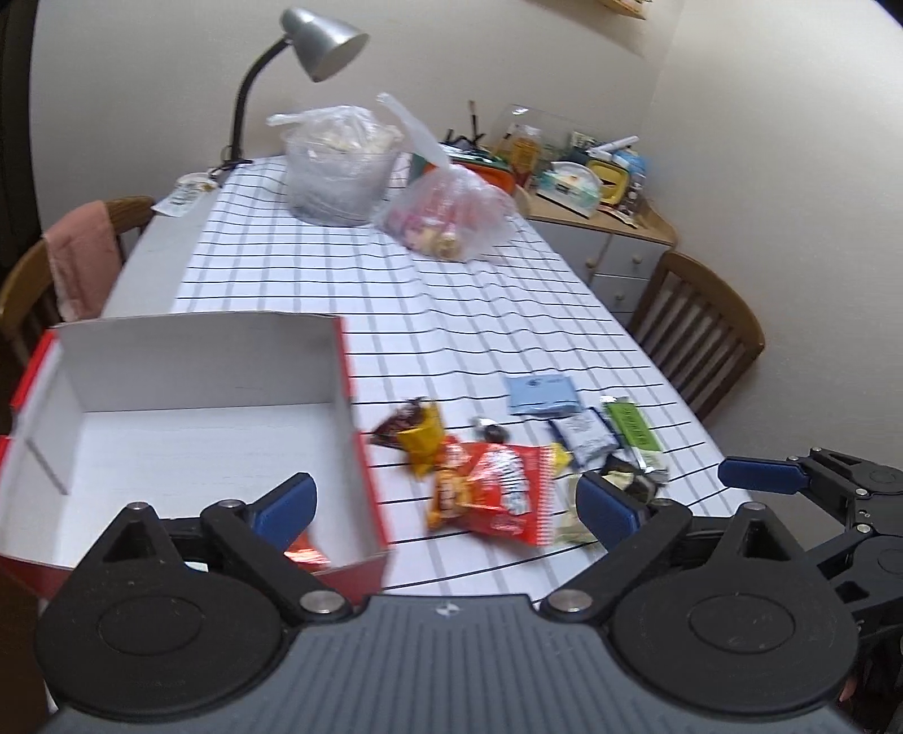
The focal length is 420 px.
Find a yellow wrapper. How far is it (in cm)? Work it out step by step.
Pixel: (424, 441)
Opposite edges: (404, 450), (443, 431)
Span in pixels = √((443 − 404)² + (450 − 431)²) = 43 px
Actual span ≈ 3.9 cm
Distance = focal length × actual span / span in pixels = 420 × 3.9 / 43 = 38.1 cm
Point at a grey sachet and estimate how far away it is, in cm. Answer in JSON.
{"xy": [584, 437], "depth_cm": 43.9}
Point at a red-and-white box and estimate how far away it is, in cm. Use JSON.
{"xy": [344, 361], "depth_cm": 31.0}
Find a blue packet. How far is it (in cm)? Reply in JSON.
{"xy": [541, 392], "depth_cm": 48.1}
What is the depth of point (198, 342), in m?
0.32
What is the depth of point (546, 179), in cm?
102.3
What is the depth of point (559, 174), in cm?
101.2
